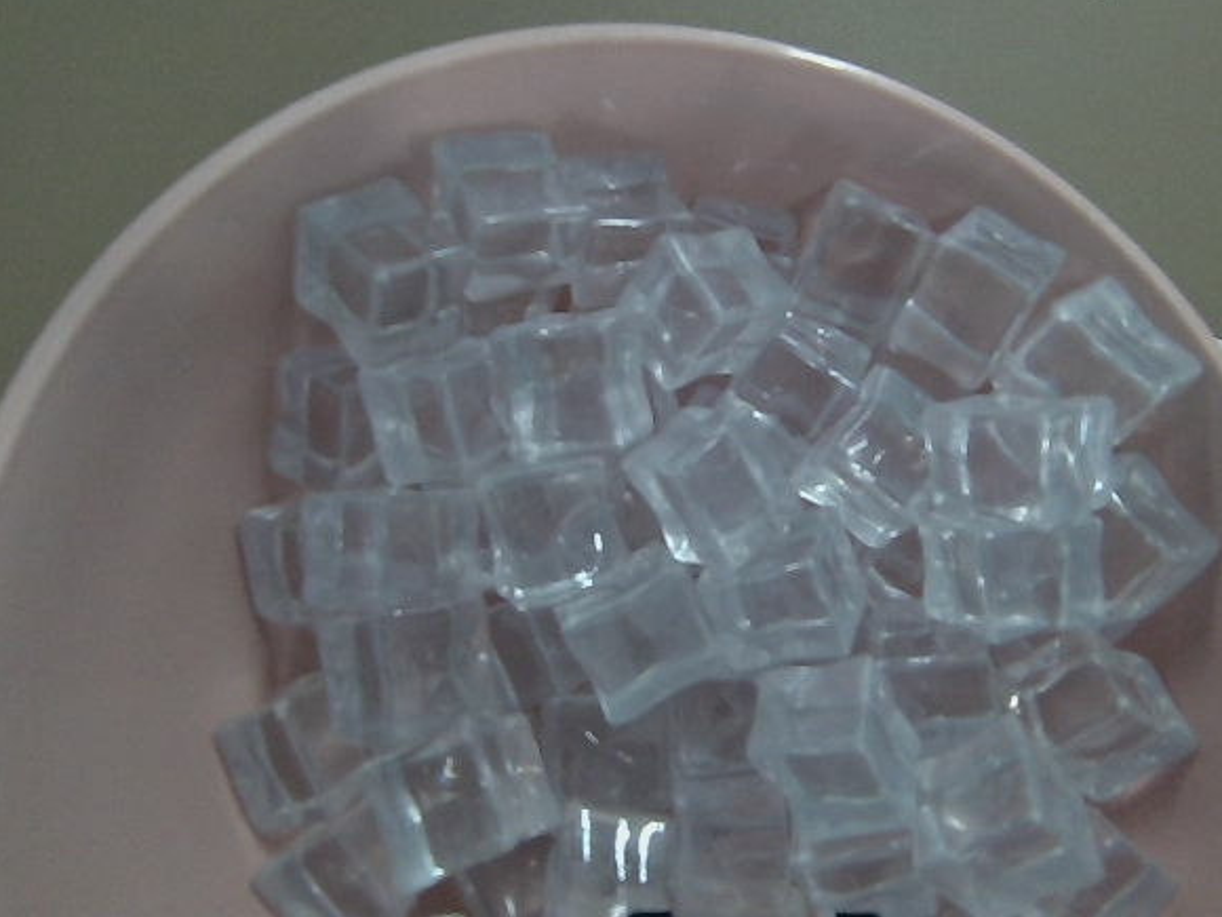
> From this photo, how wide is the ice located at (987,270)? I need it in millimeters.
20 mm.
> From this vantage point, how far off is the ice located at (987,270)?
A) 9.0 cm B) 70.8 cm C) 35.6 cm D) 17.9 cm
D
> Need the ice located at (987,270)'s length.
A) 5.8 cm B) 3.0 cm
B
